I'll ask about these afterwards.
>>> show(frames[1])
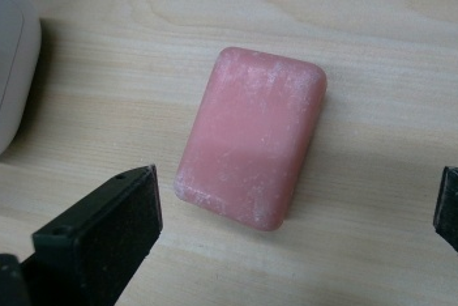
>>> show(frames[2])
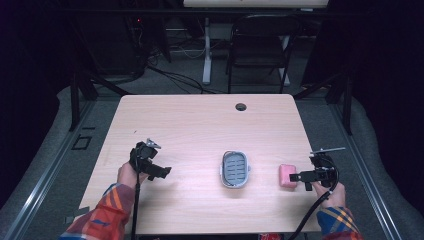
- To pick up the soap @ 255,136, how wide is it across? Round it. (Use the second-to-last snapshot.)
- 0.05 m
